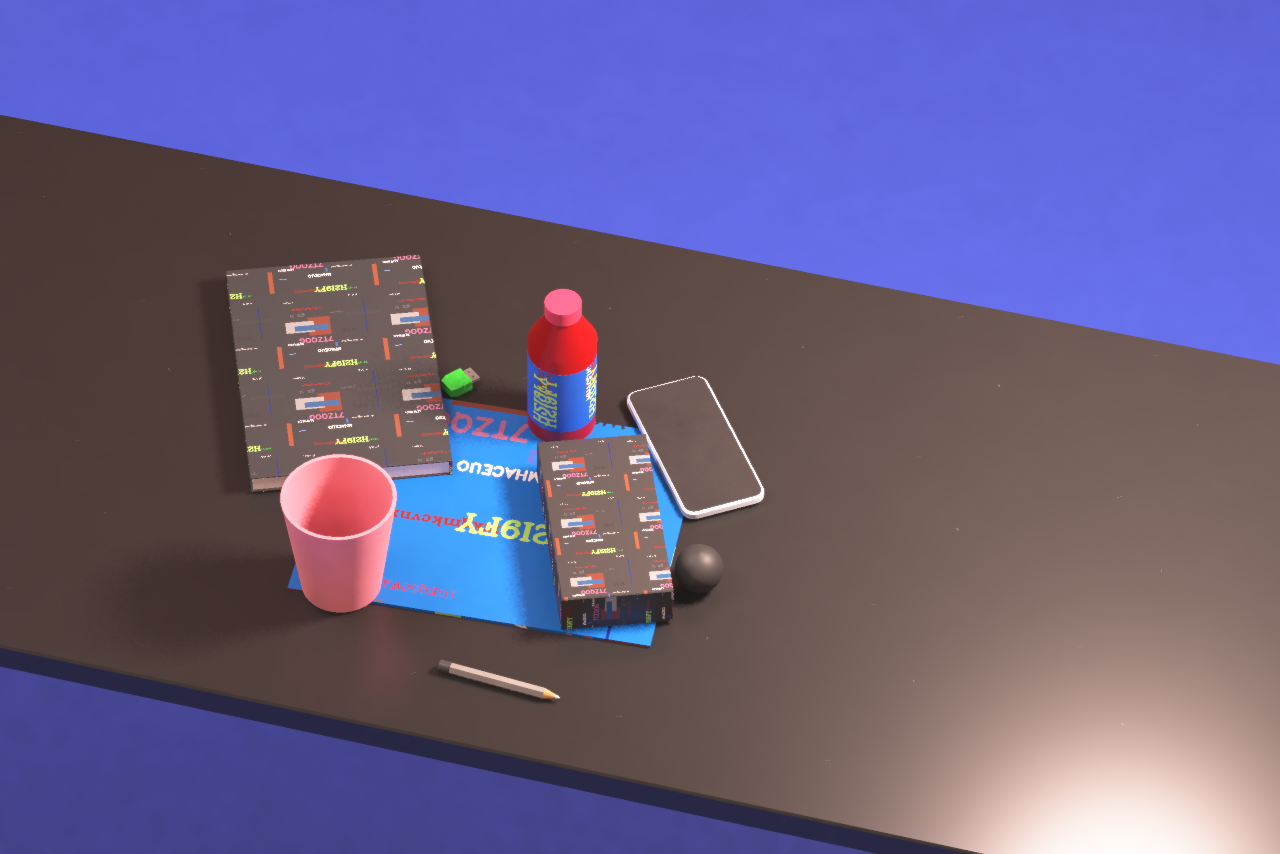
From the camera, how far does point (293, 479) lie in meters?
3.97

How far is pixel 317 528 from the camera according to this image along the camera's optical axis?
402.3 centimetres

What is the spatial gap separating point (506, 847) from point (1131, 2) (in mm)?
1383

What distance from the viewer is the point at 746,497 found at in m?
4.09

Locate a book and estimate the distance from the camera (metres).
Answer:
(338, 368), 4.171 metres

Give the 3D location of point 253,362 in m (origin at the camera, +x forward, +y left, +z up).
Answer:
(4.173, 0.322, 0.054)

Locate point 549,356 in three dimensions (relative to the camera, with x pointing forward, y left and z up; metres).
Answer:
(4.069, 0.073, 0.057)

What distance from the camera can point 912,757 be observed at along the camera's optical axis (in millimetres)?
3920

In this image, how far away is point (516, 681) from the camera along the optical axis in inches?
155.66

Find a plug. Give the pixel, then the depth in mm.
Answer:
(459, 382), 4175 mm

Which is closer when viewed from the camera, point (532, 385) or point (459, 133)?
point (532, 385)

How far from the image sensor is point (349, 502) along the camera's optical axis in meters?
4.01

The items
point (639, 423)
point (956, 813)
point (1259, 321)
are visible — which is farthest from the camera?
point (1259, 321)

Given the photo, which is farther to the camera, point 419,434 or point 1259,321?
point 1259,321

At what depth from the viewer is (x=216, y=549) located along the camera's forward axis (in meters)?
4.05

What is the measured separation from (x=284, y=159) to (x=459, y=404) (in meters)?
1.25

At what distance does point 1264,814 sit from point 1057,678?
0.671 feet

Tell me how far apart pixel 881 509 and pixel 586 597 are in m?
0.28

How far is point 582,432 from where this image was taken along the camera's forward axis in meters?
4.14
